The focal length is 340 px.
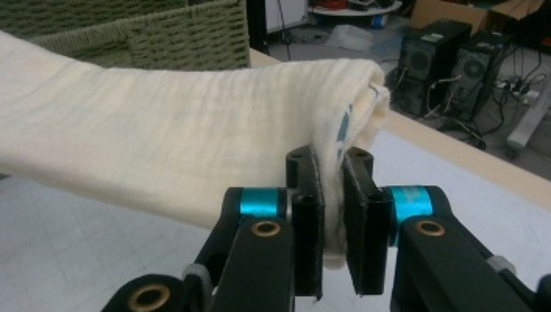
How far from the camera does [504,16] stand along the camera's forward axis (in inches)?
81.26

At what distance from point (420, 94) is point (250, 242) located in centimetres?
168.3

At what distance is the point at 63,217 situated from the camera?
0.995ft

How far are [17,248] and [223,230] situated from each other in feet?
0.94

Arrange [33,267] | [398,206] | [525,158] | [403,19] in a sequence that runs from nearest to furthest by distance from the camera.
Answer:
1. [398,206]
2. [33,267]
3. [525,158]
4. [403,19]

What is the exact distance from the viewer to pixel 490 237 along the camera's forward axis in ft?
0.87

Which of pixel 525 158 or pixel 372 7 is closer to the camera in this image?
pixel 525 158

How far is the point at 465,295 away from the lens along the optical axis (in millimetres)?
51

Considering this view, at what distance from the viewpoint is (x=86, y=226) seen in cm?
29.3

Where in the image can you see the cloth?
(156, 133)

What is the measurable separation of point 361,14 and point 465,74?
1375 millimetres

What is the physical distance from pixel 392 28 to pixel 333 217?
301.5 cm

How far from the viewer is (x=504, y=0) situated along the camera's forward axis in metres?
2.29

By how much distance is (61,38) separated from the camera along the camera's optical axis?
0.33m

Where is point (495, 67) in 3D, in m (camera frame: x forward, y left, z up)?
(1.492, -1.000, 0.401)

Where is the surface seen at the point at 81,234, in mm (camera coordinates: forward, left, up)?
(287, 161, -66)

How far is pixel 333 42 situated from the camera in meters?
2.50

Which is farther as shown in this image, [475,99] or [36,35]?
[475,99]
